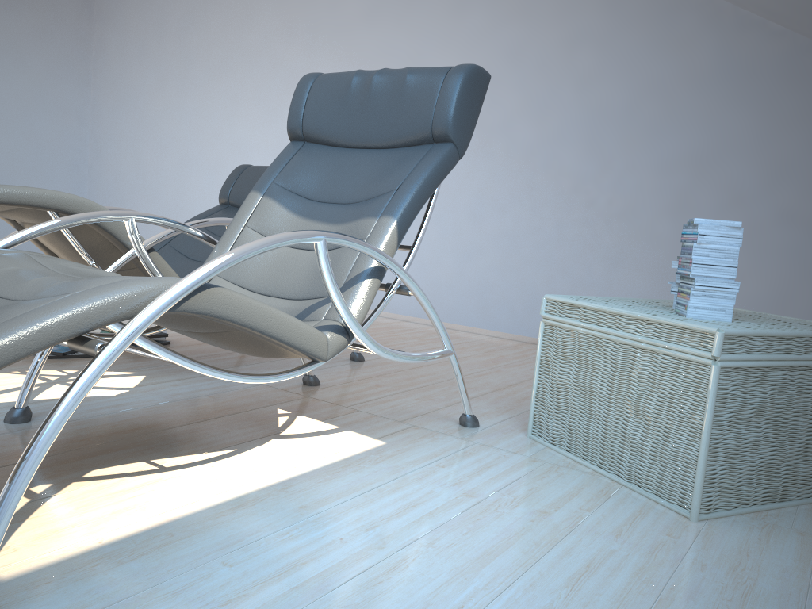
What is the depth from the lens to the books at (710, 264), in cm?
211.9
